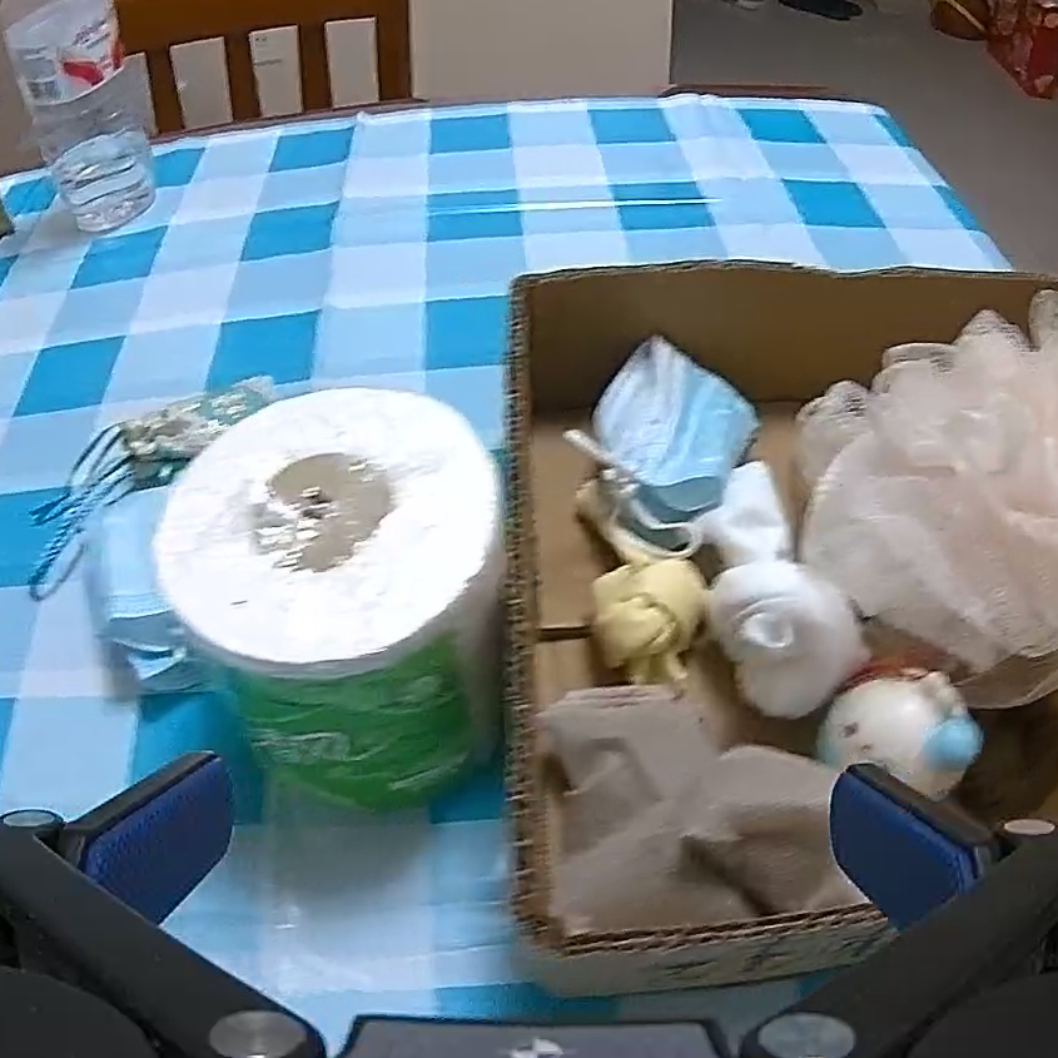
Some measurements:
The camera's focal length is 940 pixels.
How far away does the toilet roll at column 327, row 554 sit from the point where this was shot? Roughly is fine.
It's about 245 millimeters away.
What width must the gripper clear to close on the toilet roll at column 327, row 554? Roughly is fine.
Around 91 millimeters, I'd say.
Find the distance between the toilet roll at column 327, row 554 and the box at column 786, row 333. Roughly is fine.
Just about 227 millimeters.
